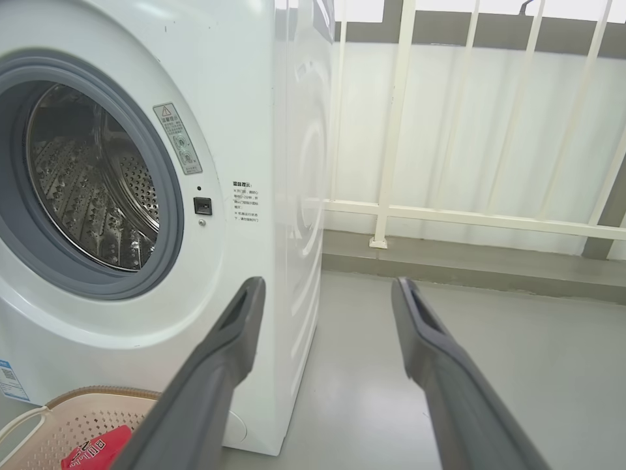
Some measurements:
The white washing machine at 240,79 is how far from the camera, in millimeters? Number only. 313
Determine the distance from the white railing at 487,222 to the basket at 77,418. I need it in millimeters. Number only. 1258
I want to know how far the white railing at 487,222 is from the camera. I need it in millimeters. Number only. 1158
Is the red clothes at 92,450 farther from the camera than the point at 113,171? nope
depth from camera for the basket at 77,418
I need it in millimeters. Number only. 507
